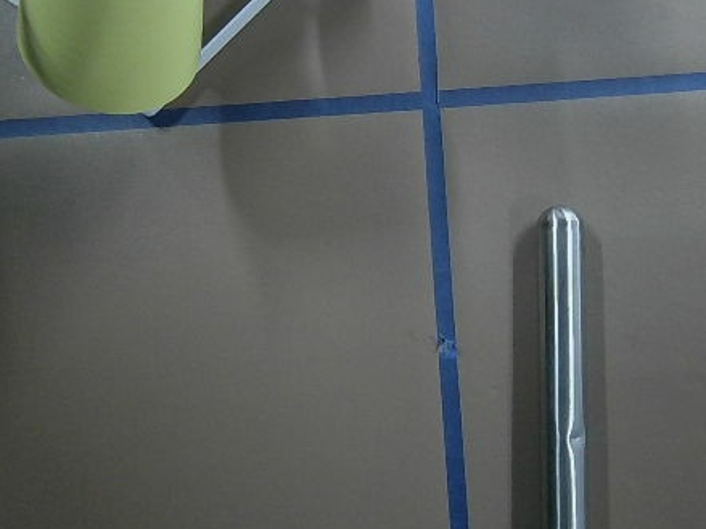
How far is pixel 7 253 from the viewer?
422 mm

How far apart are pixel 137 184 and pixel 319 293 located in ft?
0.379

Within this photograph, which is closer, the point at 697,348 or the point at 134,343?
the point at 697,348

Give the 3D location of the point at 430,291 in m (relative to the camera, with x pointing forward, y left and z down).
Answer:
(0.401, -0.042, 0.015)

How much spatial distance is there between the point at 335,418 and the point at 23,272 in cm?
18.7

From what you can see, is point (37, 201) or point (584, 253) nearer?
point (584, 253)

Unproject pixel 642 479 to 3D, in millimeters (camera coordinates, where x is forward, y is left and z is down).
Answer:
(391, -153, 114)

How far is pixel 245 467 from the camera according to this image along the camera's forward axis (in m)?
0.411

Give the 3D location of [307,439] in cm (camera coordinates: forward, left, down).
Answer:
(40.7, 2.4, 9.4)

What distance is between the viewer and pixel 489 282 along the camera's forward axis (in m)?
0.398

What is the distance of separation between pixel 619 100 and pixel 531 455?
0.197 m

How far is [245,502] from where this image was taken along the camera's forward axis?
0.411 meters

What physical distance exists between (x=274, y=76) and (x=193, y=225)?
3.64 inches

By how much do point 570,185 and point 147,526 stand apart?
0.291 metres

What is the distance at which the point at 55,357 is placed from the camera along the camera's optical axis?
1.377ft

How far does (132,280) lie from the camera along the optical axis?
41.6cm

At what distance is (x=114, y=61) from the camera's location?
293 millimetres

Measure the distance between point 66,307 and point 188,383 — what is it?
78 millimetres

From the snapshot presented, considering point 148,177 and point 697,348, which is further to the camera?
point 148,177

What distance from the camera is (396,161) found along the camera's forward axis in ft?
1.322

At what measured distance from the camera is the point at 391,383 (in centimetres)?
40.3
